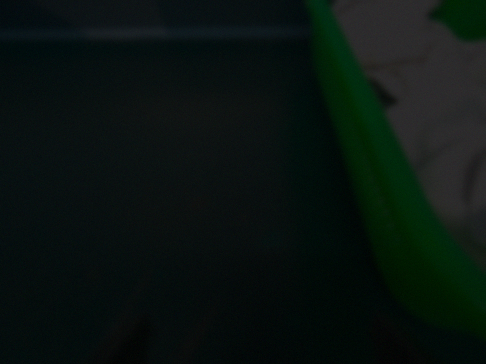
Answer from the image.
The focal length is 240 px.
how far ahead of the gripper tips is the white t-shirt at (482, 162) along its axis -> Approx. 2.7 in
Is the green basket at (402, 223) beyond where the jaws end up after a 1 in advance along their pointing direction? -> No
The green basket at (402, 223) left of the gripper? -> No
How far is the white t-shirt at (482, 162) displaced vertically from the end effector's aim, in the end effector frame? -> 1.7 in up
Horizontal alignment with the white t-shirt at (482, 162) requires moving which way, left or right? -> Right
